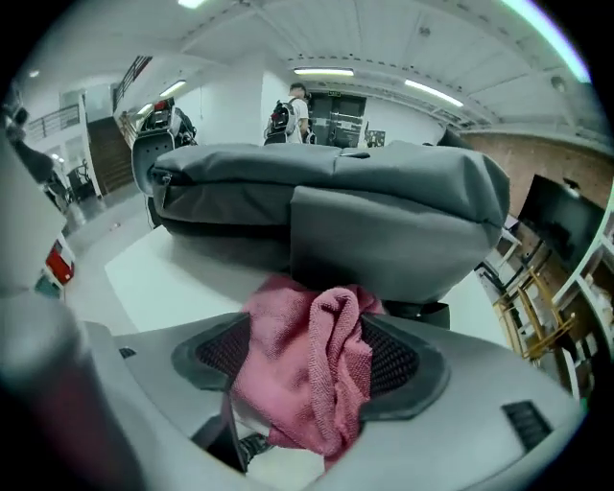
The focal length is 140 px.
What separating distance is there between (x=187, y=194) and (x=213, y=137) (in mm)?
4392

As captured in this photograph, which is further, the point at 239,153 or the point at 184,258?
the point at 184,258

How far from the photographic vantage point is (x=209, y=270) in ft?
0.478

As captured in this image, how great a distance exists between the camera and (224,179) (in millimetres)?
103

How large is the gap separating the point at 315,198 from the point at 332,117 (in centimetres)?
571.0

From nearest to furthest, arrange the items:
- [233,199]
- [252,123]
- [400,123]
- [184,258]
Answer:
[233,199]
[184,258]
[252,123]
[400,123]

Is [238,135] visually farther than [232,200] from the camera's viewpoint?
Yes

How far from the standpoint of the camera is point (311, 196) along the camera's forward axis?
3.30 inches

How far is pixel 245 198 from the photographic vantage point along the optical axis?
10.5 centimetres

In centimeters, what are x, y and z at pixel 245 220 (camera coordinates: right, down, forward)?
(-4.8, -1.9, 11.4)

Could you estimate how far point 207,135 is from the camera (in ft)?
9.383

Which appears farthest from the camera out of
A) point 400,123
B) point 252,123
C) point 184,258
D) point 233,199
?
point 400,123

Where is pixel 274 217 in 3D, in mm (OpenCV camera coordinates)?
(-22, -20, 109)

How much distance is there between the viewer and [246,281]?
5.57 inches

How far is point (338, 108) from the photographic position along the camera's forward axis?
3685 millimetres

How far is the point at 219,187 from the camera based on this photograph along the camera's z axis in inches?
4.13

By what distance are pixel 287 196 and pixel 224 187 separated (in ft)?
0.176

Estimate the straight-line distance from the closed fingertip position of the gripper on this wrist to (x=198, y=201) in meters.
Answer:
0.128

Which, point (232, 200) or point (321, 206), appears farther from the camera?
point (232, 200)

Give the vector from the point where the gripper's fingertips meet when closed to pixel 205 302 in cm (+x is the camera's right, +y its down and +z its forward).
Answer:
(-8.6, 0.4, 1.1)

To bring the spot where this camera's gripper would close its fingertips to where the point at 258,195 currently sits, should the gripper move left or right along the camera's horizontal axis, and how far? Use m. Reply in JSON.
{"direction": "left", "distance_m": 0.026}

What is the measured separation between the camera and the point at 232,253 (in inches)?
6.21

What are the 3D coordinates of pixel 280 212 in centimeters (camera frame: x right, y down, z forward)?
(-1.7, -2.2, 10.5)

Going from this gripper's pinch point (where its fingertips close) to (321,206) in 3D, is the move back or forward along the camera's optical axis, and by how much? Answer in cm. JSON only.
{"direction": "back", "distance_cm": 2.3}

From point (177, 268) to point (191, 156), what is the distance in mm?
129

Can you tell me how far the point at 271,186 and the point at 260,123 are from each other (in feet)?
11.481
